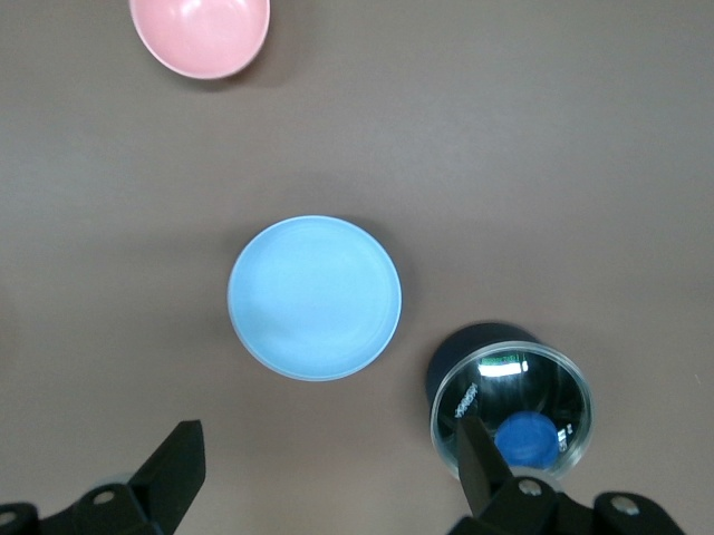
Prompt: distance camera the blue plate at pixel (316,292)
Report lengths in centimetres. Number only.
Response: 51.4

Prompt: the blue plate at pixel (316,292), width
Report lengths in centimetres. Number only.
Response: 19.9

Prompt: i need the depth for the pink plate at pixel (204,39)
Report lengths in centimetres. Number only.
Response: 46.2

